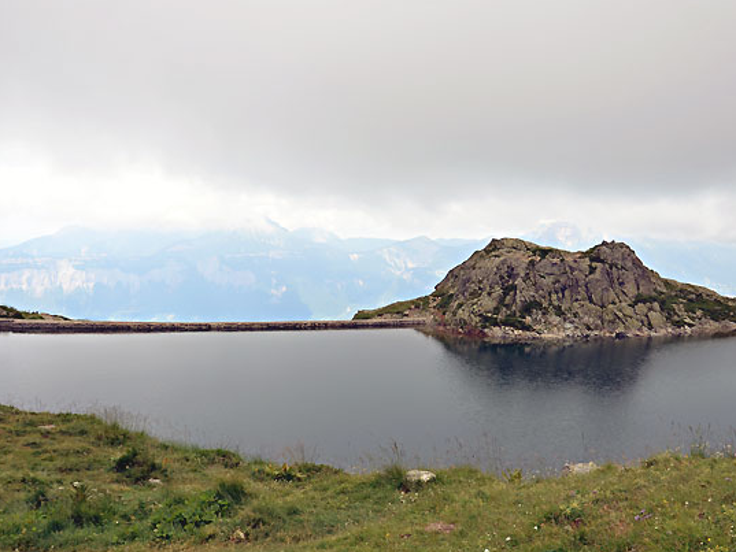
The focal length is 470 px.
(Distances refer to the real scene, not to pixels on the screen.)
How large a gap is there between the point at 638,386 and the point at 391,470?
49.0 metres

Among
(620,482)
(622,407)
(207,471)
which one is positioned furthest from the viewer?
(622,407)

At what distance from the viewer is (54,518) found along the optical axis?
1718 cm

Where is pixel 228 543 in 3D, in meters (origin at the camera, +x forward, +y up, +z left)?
(15.85, -9.09, 4.62)

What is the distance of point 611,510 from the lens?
1116 cm

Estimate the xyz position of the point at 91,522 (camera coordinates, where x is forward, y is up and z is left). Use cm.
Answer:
(1744, -903, 991)

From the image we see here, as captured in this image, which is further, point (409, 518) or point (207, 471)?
point (207, 471)

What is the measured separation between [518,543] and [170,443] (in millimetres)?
26480

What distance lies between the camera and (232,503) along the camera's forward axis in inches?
736

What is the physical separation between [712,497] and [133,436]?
103 ft

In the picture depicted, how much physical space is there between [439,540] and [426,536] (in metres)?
0.51

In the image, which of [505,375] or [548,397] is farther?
[505,375]

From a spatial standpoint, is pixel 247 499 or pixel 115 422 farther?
pixel 115 422

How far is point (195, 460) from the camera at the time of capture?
27.4 metres

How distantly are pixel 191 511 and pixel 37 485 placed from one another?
27.6ft

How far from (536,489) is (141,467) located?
64.7 feet

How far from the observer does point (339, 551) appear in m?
13.2

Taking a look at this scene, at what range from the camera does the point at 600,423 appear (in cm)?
4162

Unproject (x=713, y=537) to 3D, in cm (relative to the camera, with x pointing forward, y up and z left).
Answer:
(855, -519, -682)

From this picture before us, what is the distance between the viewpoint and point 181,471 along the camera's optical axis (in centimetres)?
2521

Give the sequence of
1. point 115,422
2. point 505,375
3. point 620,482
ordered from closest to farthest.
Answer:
point 620,482
point 115,422
point 505,375

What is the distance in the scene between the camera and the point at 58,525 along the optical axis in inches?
673

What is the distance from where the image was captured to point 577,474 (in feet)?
58.7
